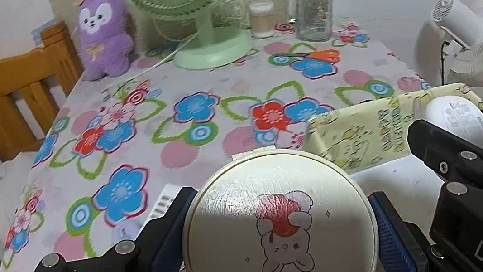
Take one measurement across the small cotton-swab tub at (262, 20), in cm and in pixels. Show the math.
True span: about 8.5 cm
Opposite edges: (261, 0), (263, 38)
Apparent span = sqrt((263 - 261)^2 + (38 - 0)^2) = 38 px
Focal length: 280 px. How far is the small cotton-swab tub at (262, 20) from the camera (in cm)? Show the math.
Depth = focal length * true span / apparent span = 280 * 8.5 / 38 = 62.6 cm
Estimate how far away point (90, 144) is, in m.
0.366
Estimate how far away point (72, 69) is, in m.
0.548
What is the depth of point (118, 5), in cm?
48.7
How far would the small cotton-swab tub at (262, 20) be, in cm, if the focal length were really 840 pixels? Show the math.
Depth = focal length * true span / apparent span = 840 * 8.5 / 38 = 187.9 cm
